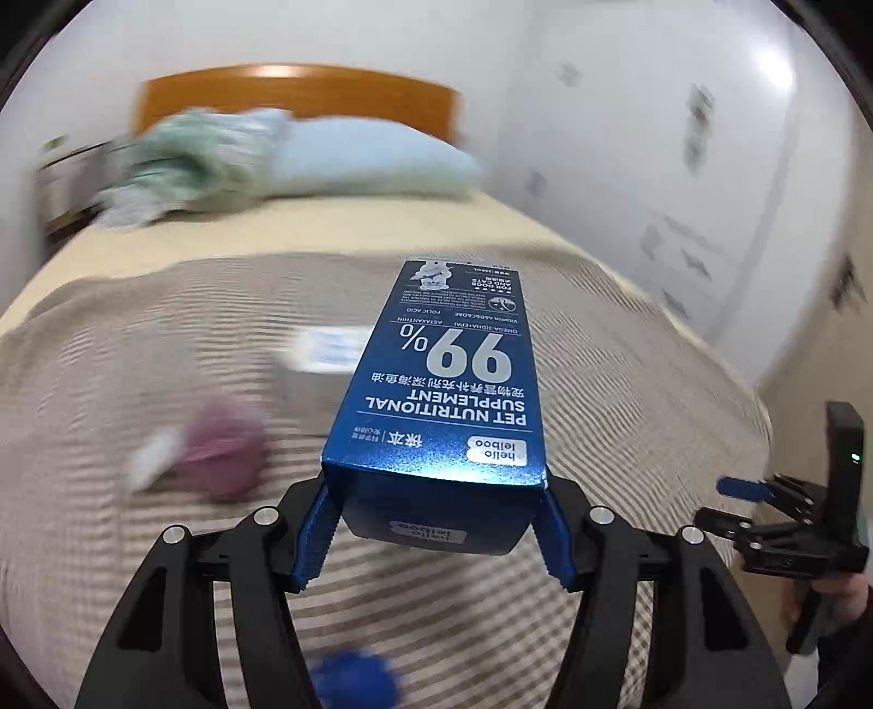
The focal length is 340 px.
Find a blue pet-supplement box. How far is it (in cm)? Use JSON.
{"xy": [435, 454], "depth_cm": 8.6}
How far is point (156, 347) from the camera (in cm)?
25.6
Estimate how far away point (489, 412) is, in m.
0.096
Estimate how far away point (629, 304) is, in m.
0.681
